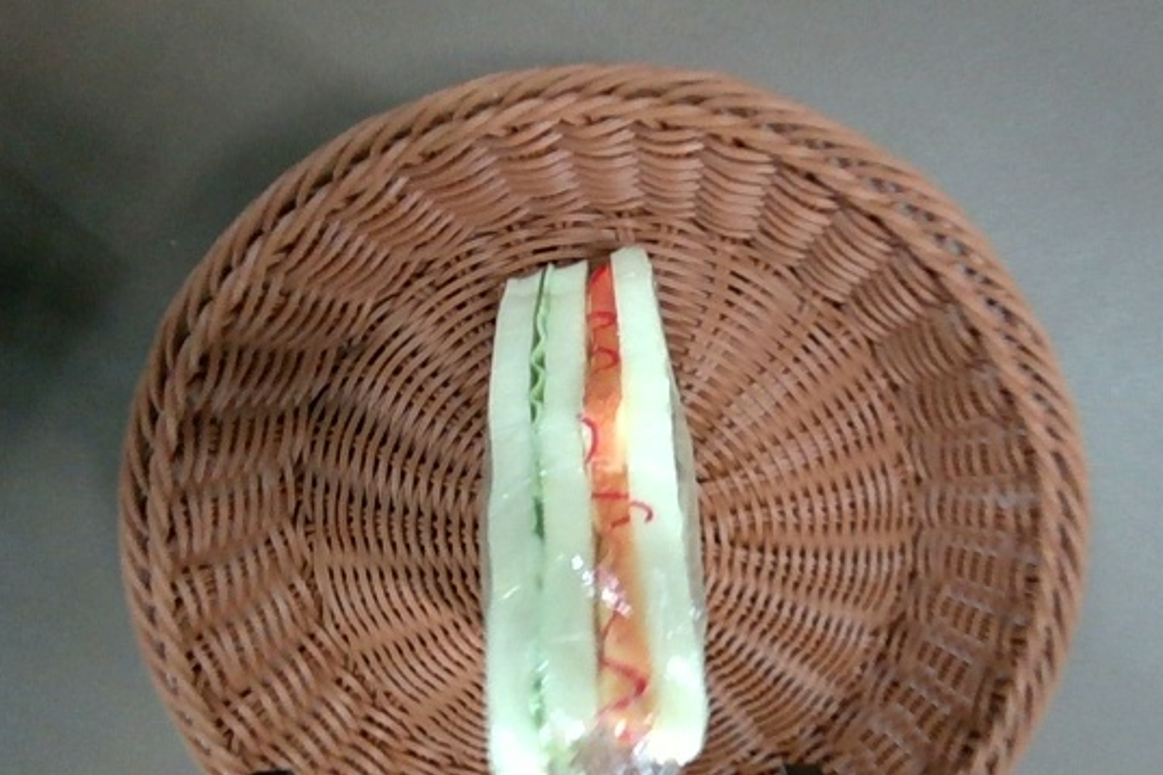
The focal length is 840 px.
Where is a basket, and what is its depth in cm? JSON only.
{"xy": [889, 457], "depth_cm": 29.2}
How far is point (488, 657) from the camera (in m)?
0.202
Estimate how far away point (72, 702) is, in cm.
32.4
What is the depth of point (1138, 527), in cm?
31.4
